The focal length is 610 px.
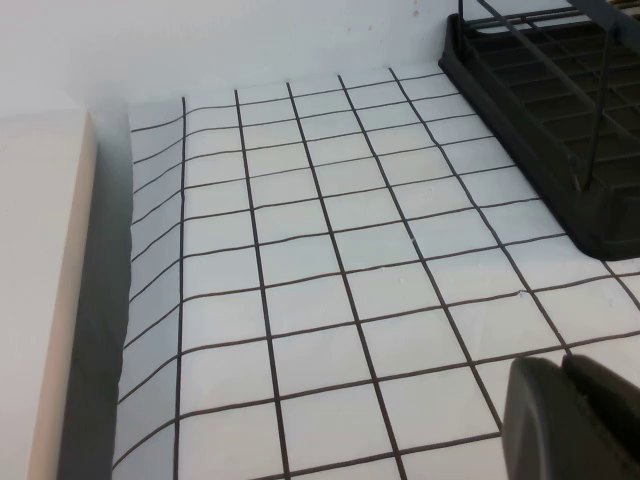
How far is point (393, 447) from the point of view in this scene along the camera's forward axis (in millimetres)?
269

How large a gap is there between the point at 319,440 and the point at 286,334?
0.062m

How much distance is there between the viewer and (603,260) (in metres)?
0.350

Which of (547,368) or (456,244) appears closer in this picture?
(547,368)

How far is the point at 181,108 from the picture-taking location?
487mm

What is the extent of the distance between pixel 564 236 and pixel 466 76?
0.583 feet

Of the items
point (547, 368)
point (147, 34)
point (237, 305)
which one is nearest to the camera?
point (547, 368)

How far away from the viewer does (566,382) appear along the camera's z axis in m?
0.100

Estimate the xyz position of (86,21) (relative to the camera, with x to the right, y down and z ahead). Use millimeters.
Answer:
(-168, -160, 438)

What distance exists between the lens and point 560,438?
84 mm

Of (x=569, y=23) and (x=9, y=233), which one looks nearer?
(x=9, y=233)

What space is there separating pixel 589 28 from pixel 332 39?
0.233 metres

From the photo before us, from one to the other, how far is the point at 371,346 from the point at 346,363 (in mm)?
17

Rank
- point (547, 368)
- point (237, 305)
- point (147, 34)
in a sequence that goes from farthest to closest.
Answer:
point (147, 34), point (237, 305), point (547, 368)

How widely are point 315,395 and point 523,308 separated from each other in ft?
0.400

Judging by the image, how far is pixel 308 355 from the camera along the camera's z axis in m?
0.307

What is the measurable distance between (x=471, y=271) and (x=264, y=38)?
0.261 metres

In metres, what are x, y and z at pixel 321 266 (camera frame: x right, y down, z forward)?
(-0.001, 0.012, 0.353)

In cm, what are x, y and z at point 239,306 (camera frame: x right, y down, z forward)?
(-4.5, 3.3, 33.2)

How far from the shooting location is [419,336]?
12.36 inches

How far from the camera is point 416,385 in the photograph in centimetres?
29.2

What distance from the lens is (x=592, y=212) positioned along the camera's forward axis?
0.354m

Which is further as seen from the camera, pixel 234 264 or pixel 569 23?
pixel 569 23
